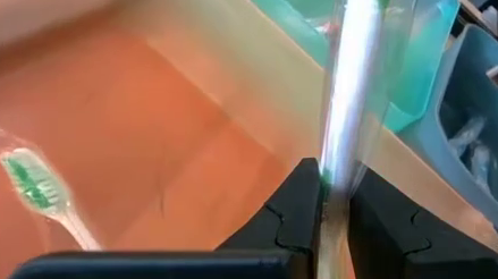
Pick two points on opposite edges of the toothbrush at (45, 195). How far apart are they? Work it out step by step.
Real size ≈ 4.5 cm
Edges: (14, 148), (76, 241)
Size in the image = sqrt((76 - 14)^2 + (241 - 148)^2) = 112 px
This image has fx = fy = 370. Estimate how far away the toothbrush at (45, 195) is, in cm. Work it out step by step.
Depth = focal length * real size / size in the image = 370 * 4.5 / 112 = 14.9 cm
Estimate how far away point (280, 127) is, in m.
0.220
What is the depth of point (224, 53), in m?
0.208
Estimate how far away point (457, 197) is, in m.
0.190
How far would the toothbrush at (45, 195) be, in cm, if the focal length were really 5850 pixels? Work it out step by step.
Depth = focal length * real size / size in the image = 5850 * 4.5 / 112 = 235.0 cm
